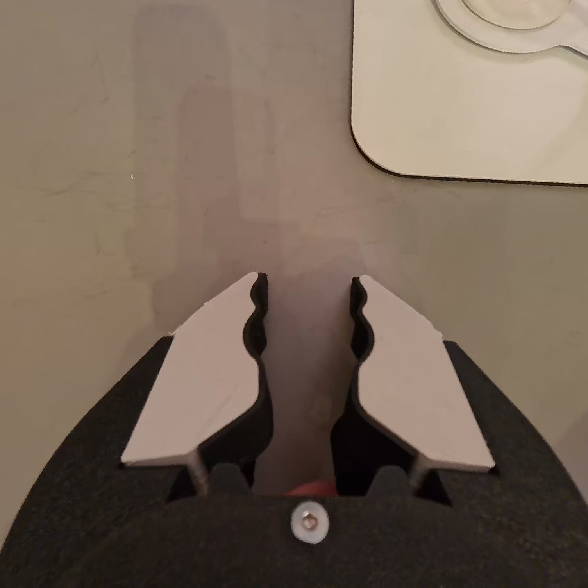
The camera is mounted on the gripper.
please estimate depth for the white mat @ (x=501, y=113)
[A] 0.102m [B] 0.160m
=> [B] 0.160m
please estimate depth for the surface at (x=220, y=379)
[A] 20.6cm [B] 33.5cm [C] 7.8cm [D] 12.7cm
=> [C] 7.8cm
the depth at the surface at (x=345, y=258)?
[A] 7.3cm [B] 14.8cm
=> [B] 14.8cm
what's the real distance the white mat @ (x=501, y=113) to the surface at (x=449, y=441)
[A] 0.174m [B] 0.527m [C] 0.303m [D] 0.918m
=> [A] 0.174m
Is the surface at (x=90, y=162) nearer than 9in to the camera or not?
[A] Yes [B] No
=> [A] Yes
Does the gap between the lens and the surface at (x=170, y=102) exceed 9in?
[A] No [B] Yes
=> [A] No
